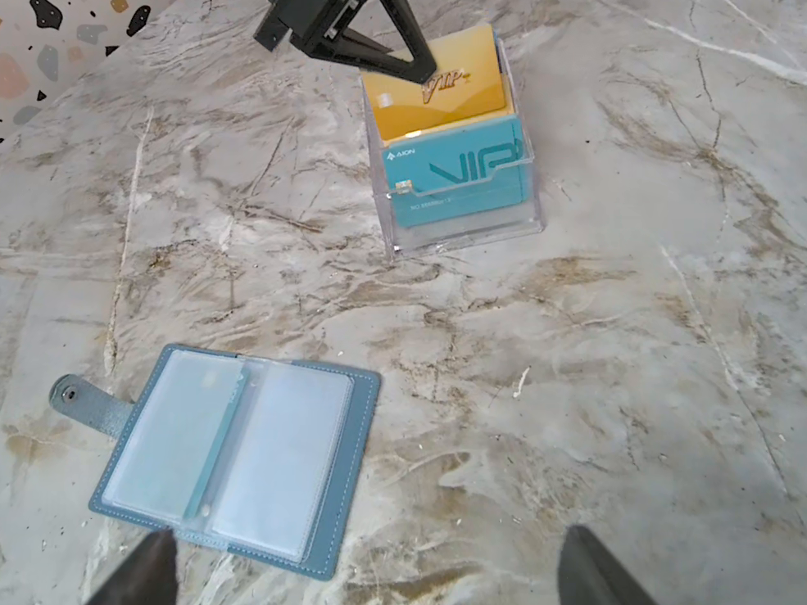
[request] If you covered the half of the photo that doesn't show the card holder at (241,464), which half would stay visible, right or left?
[reply] left
[request] Which direction of camera yaw, right or left, would take the card holder at (241,464) farther from the middle of the image?
[reply] right
